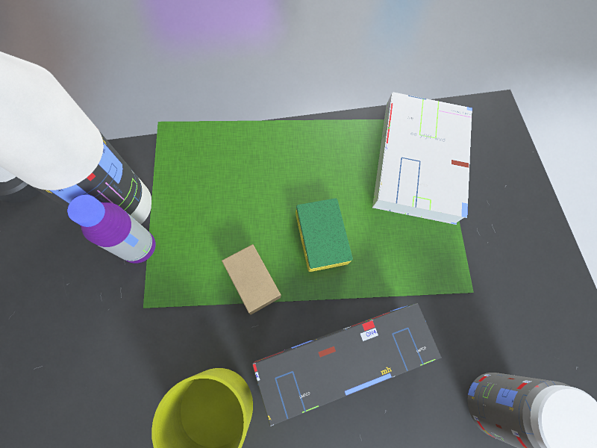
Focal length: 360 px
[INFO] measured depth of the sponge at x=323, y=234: 0.49 meters
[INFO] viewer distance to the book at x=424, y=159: 0.53 meters
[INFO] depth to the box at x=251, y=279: 0.46 meters
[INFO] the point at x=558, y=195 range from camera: 1.30 meters
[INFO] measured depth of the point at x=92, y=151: 0.35 meters
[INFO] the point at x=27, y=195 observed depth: 0.50 meters
